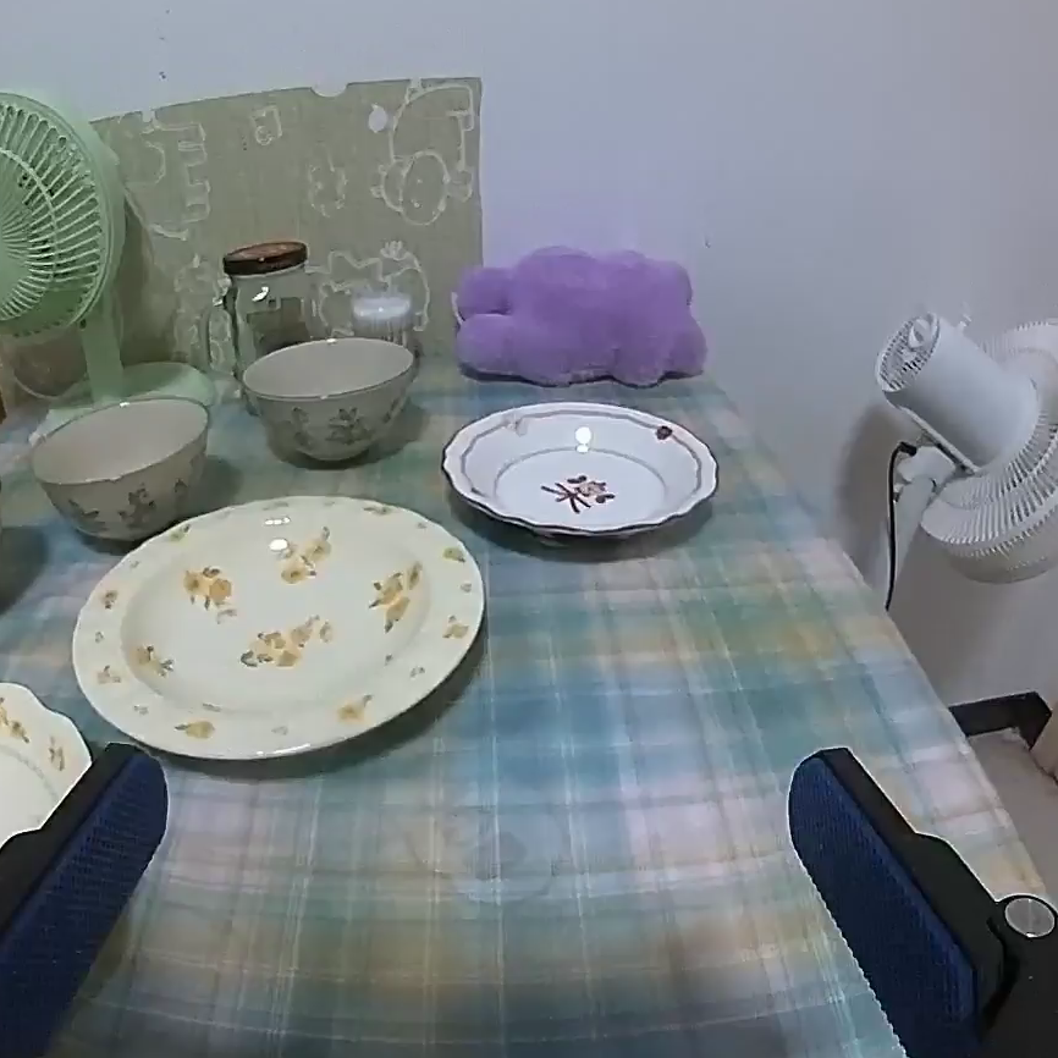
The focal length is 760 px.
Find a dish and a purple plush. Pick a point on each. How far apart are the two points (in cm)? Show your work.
Dish: pixel (566, 469), depth ≈ 52.3 cm
Purple plush: pixel (566, 315), depth ≈ 64.2 cm
Difference in the image plane ≈ 14.9 cm
Depth difference = 64.2 - 52.3 = 11.9 cm
Total distance = √(difference in the image plane² + depth difference²) = √(14.9² + 11.9²) = 19.1 cm
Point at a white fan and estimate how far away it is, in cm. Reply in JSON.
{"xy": [1028, 425], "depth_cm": 57.4}
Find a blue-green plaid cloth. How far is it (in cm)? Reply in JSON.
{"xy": [497, 987], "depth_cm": 22.8}
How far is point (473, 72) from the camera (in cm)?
60.1
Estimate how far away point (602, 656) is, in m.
0.371
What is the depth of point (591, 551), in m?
0.449
